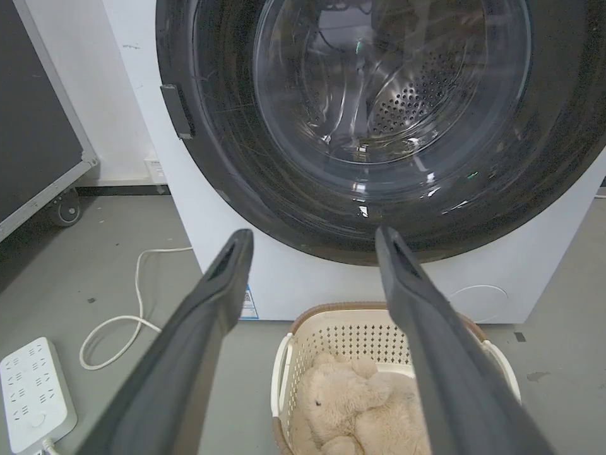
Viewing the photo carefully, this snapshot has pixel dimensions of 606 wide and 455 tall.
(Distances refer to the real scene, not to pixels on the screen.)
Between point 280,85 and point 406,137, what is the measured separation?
0.590ft

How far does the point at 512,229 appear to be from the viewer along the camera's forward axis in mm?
381

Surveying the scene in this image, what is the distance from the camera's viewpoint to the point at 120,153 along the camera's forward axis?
1090 millimetres

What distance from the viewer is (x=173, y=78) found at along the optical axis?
1.094 ft

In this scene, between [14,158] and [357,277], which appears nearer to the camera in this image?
[357,277]

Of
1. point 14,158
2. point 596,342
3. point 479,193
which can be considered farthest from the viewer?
point 14,158

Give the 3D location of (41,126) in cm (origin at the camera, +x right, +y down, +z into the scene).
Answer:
(-75.4, -29.1, 90.2)

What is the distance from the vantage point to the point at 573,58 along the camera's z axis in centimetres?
27.2

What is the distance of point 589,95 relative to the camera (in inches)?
11.07

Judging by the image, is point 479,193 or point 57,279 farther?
point 57,279

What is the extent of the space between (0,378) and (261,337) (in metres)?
0.55

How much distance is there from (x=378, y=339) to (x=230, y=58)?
474 millimetres

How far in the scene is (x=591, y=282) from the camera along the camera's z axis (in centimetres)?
65.4

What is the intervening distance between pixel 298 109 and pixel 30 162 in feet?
2.93

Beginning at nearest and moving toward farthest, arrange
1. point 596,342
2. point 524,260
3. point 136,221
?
point 524,260 < point 596,342 < point 136,221

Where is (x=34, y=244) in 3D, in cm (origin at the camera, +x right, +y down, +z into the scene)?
(-86.1, 5.6, 101.5)

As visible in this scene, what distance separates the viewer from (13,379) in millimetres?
609

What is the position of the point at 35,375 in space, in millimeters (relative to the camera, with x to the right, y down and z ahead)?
(-519, 288, 612)

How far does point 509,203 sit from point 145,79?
1.529 feet

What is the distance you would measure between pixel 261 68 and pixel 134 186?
995 mm

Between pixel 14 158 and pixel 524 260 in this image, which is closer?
pixel 524 260

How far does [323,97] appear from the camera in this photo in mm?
395

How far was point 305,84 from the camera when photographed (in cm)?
38.3
